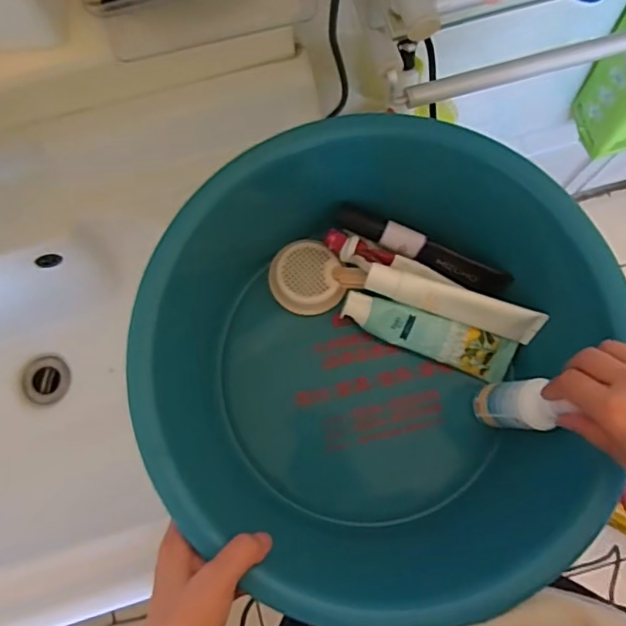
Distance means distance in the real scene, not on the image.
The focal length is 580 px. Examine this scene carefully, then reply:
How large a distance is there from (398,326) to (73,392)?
1.506 ft

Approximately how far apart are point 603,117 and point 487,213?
1.564 feet

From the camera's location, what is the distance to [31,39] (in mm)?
369

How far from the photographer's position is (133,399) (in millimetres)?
407

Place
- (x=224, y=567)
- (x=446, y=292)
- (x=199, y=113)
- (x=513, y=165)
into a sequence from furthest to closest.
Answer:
1. (x=199, y=113)
2. (x=446, y=292)
3. (x=513, y=165)
4. (x=224, y=567)

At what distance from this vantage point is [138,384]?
411 millimetres

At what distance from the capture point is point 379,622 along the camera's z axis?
0.389 metres

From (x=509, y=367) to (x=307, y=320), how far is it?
199 millimetres

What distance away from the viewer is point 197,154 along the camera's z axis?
2.105ft

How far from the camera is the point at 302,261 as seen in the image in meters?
0.551

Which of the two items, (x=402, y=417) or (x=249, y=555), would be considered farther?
(x=402, y=417)

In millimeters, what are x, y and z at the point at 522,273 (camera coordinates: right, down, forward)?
(189, -37, 519)

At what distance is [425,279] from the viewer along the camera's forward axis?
51.4cm

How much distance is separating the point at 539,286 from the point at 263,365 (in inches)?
10.30

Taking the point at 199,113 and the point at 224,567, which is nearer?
the point at 224,567

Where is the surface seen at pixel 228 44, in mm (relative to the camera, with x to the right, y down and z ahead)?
(-83, -267, 568)

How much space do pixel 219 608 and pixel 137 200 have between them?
0.461 m

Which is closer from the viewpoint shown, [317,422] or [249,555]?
[249,555]

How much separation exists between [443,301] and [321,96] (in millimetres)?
263

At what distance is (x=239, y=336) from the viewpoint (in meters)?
0.555

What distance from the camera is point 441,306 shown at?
0.522 metres

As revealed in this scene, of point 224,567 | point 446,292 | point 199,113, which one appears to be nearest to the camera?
point 224,567

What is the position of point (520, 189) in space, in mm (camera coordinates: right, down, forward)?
(168, -100, 464)
